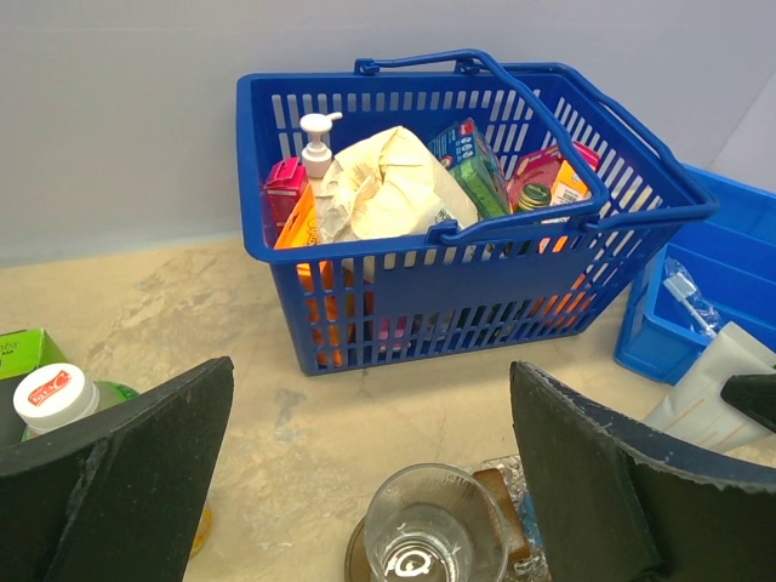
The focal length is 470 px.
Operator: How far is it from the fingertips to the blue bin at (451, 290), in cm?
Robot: 26.9 cm
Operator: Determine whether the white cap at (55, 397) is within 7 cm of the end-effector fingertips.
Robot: nope
